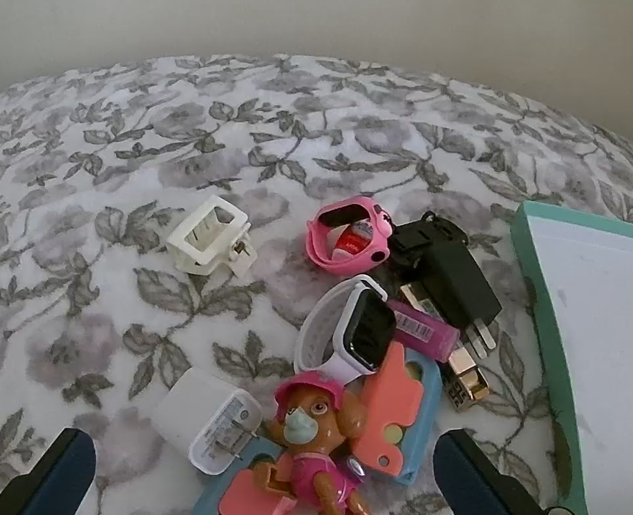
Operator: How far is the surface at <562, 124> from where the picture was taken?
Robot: 43.9 cm.
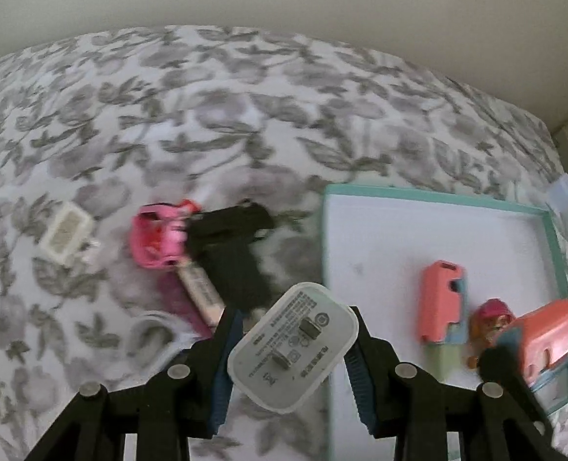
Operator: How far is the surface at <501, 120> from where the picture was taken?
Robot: 36.1 cm.
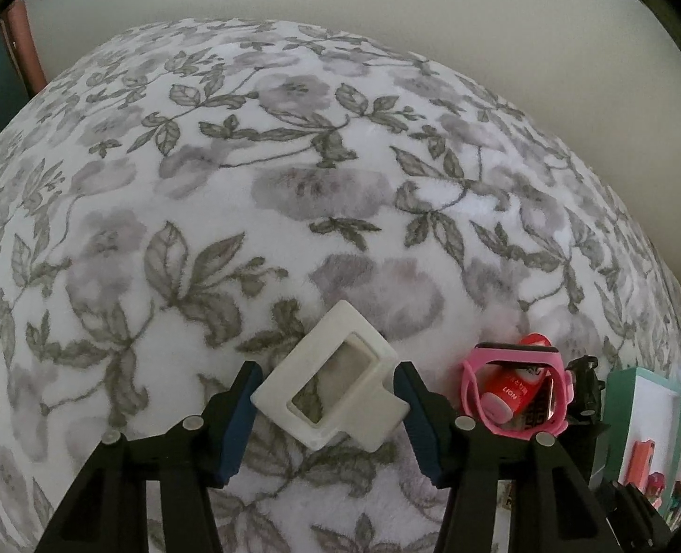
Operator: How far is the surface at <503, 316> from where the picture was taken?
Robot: 15.1 cm.
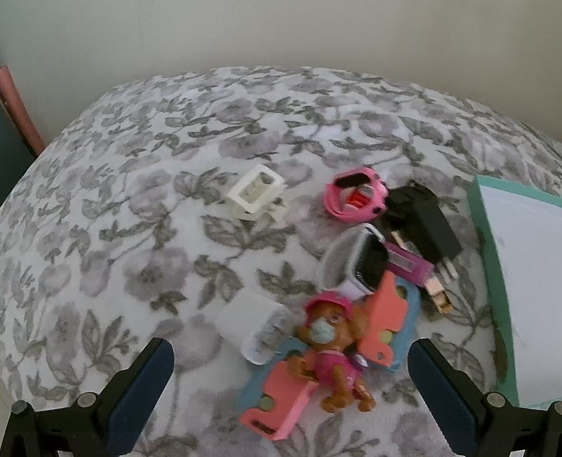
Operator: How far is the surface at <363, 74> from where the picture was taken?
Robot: 45.5 cm.
